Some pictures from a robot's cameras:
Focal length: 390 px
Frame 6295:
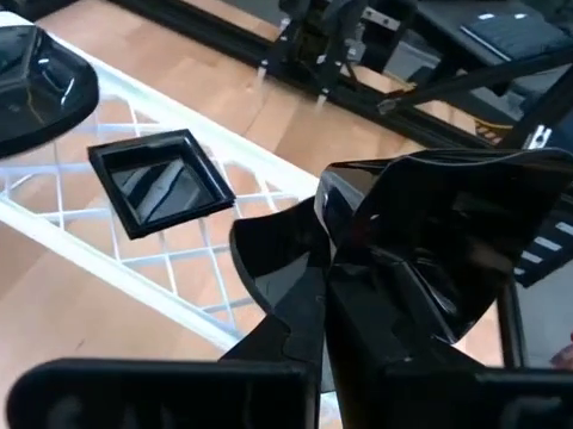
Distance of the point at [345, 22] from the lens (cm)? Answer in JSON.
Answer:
{"estimate_cm": 42.3}
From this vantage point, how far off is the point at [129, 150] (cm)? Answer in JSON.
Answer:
{"estimate_cm": 22.1}
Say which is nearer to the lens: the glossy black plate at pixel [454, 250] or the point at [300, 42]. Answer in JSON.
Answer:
{"estimate": "glossy black plate at pixel [454, 250]"}
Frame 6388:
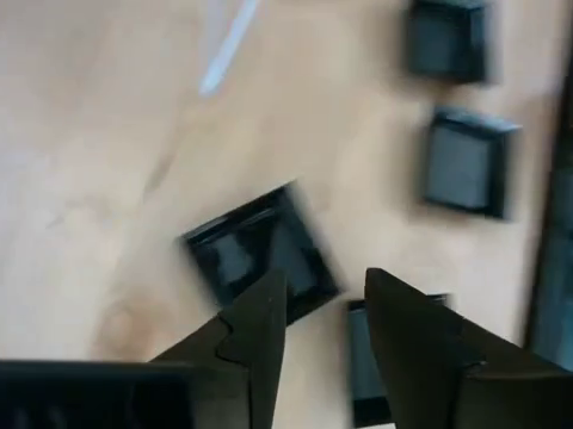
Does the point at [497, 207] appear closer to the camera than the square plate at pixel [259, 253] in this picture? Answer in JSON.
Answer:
{"estimate": false}
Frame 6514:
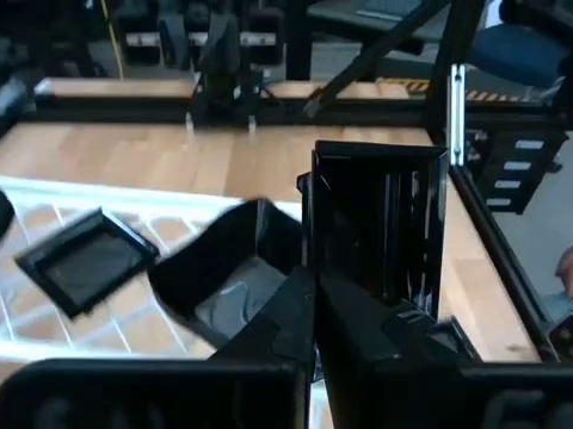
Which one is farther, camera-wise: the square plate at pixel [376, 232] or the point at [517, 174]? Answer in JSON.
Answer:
{"estimate": "point at [517, 174]"}
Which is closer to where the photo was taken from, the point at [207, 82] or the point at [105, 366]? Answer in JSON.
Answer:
{"estimate": "point at [105, 366]"}
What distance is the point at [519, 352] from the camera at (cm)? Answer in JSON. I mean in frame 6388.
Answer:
{"estimate_cm": 6.2}
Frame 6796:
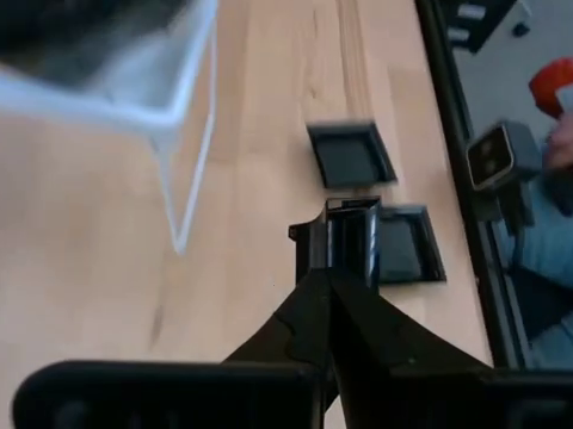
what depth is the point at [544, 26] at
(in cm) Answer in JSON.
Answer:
{"estimate_cm": 190.1}
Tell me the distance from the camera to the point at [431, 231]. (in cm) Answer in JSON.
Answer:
{"estimate_cm": 29.8}
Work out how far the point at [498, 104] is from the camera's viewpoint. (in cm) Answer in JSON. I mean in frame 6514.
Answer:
{"estimate_cm": 68.8}
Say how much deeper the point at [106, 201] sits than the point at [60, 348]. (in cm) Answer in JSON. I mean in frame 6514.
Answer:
{"estimate_cm": 8.9}
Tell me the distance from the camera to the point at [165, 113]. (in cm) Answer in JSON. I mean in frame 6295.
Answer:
{"estimate_cm": 27.8}
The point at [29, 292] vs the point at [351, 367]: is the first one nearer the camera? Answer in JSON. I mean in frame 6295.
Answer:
{"estimate": false}
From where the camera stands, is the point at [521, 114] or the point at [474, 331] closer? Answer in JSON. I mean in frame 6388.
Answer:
{"estimate": "point at [474, 331]"}
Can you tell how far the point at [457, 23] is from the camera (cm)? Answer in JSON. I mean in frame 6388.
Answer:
{"estimate_cm": 25.2}
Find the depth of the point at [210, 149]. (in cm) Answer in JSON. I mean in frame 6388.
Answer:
{"estimate_cm": 20.6}
